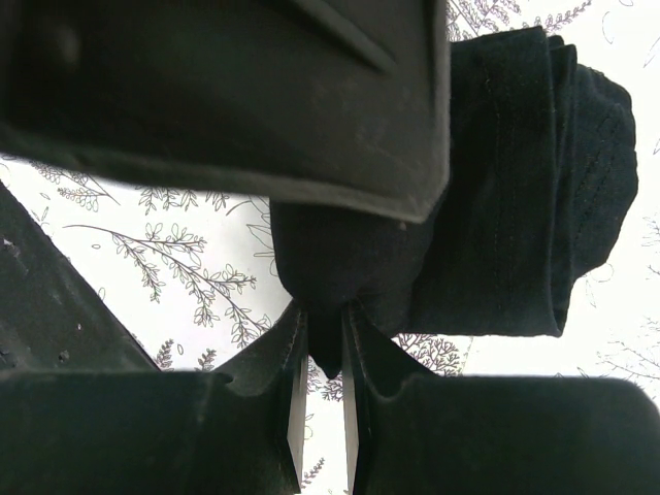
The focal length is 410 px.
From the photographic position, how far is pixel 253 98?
5.2 centimetres

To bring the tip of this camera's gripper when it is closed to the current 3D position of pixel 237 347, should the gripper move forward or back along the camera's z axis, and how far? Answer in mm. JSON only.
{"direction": "forward", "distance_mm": 29}

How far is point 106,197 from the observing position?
169 mm

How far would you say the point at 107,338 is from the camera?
18.7 centimetres

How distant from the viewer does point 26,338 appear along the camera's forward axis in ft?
0.636

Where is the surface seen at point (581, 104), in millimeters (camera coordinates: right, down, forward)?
(69, -41, 111)

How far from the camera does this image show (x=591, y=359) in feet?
0.519

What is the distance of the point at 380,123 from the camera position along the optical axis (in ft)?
0.217

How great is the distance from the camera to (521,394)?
3.3 centimetres

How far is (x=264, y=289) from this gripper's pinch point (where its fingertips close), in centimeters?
3.3

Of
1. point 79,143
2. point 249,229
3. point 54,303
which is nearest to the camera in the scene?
point 79,143

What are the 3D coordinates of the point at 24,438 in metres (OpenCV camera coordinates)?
(-0.024, 0.015, 0.031)

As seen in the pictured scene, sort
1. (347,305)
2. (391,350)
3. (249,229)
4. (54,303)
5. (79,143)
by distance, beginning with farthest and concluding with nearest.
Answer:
(54,303)
(249,229)
(347,305)
(391,350)
(79,143)

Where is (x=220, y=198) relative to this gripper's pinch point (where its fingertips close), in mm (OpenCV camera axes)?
(-43, -41, 14)

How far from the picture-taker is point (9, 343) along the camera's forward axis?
19.5 cm

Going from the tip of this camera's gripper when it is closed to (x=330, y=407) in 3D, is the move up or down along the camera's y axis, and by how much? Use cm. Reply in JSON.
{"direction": "down", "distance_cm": 5.0}

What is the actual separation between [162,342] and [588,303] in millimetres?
178

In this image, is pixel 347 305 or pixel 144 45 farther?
pixel 347 305

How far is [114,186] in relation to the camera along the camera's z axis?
0.168 m

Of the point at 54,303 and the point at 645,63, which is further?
the point at 54,303

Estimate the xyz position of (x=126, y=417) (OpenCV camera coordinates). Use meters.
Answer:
(-0.016, 0.013, 0.032)

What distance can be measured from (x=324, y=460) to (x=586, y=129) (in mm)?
167

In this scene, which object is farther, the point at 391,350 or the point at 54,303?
the point at 54,303

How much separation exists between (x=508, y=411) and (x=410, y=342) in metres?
0.138

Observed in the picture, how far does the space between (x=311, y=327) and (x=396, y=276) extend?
0.103 ft

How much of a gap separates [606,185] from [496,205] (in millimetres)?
33
